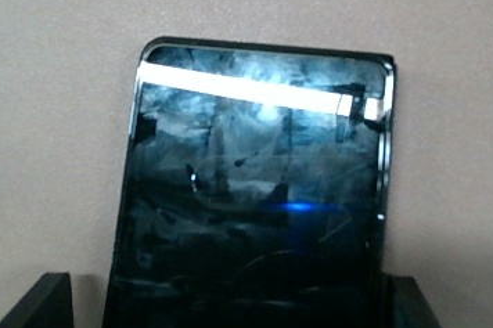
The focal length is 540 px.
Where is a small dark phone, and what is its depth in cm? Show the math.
Location: (243, 299)
Endpoints: (116, 230), (381, 250)
Size in the image = √((381 - 116)² + (250 - 230)²) = 266 px
Physical size ≈ 7.3 cm
Depth = focal length · physical size / size in the image = 540 · 7.3 / 266 = 14.8 cm
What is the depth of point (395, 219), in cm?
15.3
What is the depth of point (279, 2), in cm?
16.3
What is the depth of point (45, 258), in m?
0.16
